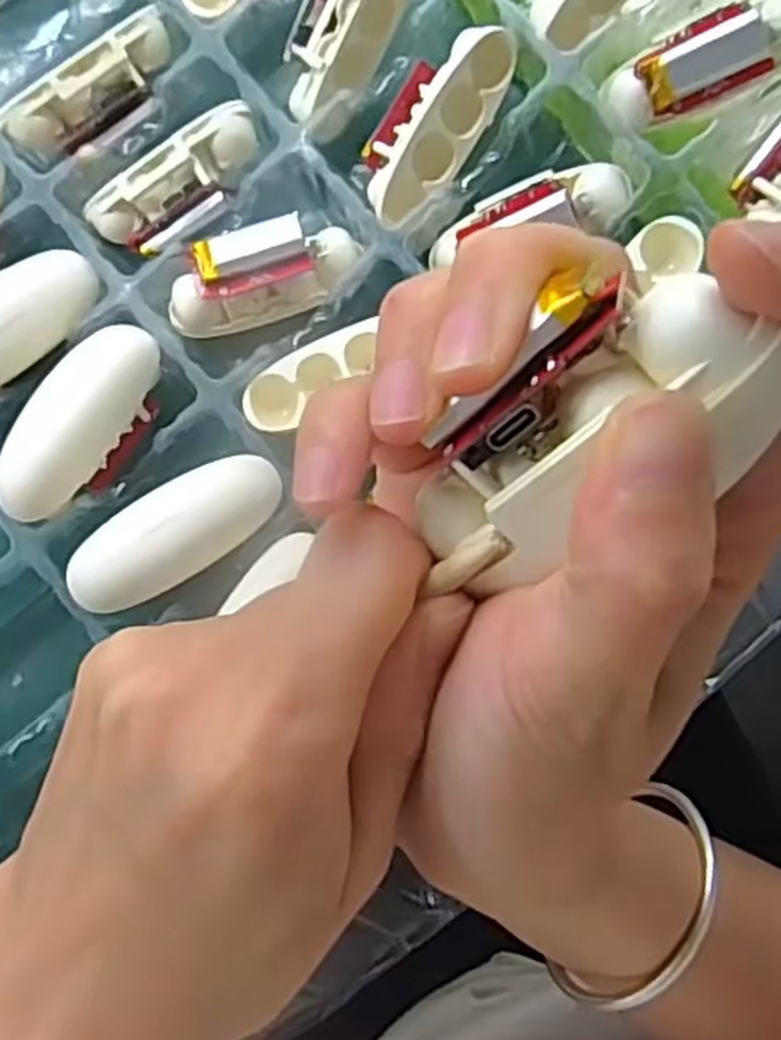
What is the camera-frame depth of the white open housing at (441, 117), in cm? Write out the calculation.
Edge pixels: (506, 29), (381, 225)
Actual size parallel to the image plane ≈ 7.3 cm
Size in pixels = sqrt((506 - 381)^2 + (225 - 29)^2) = 232 px
Focal length ≈ 900 px
Depth = focal length * actual size / size in pixels = 900 * 7.3 / 232 = 28.3 cm
